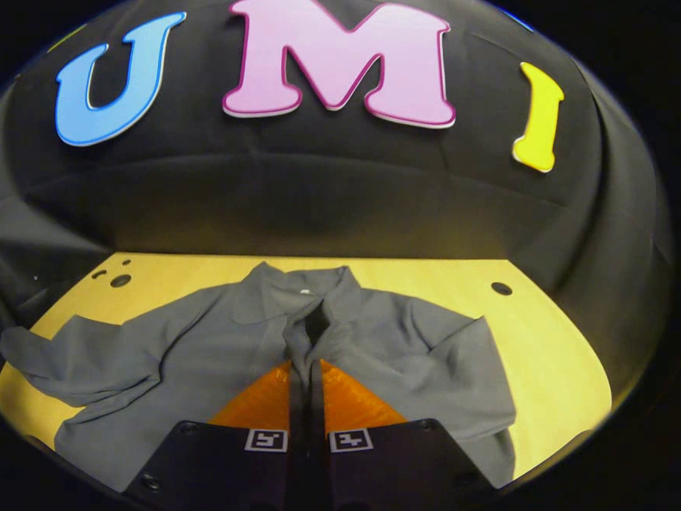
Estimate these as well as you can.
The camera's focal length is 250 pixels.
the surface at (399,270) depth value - 49.2 cm
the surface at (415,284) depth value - 45.7 cm
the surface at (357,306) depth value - 38.7 cm
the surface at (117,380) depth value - 16.8 cm
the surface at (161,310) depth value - 30.5 cm
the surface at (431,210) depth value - 44.9 cm
